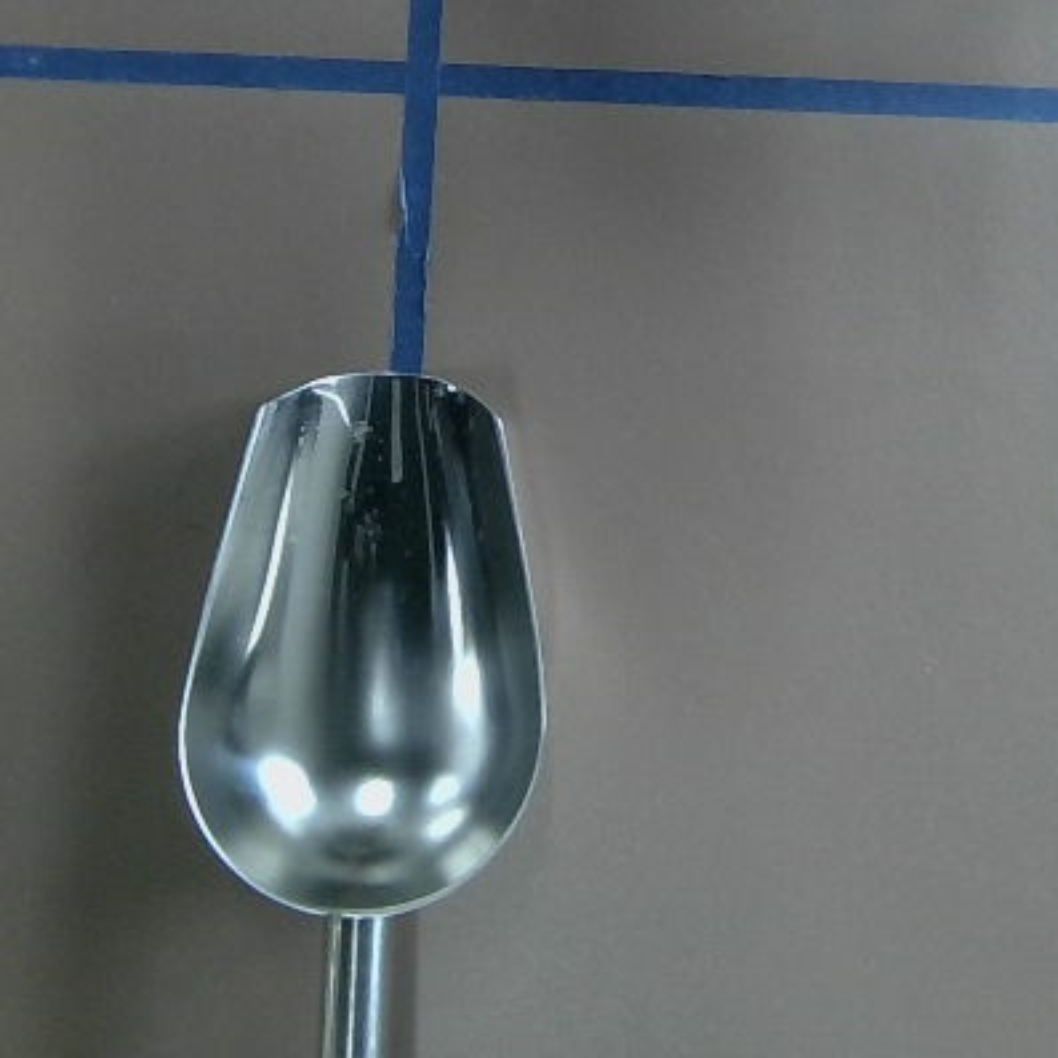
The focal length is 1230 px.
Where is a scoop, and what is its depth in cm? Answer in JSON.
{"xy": [366, 699], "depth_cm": 34.2}
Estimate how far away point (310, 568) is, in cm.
34.8
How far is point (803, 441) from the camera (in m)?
0.373
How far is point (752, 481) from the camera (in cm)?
37.3
